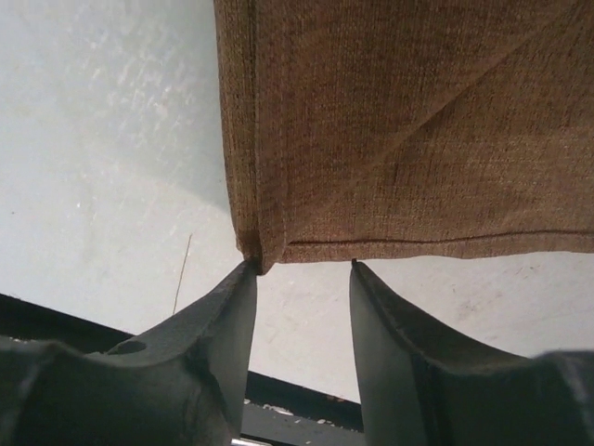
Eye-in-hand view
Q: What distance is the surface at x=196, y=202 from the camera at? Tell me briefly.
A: Looks like 0.152 m.
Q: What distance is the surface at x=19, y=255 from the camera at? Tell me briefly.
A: Looks like 0.160 m.
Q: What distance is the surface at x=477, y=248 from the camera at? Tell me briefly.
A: Looks like 0.171 m.
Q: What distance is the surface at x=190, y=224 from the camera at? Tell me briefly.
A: Looks like 0.158 m.
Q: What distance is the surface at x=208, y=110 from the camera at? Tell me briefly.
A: Looks like 0.129 m.
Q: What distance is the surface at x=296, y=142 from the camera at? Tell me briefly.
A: Looks like 0.127 m.
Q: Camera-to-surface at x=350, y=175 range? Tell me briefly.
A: 0.139 m or so.
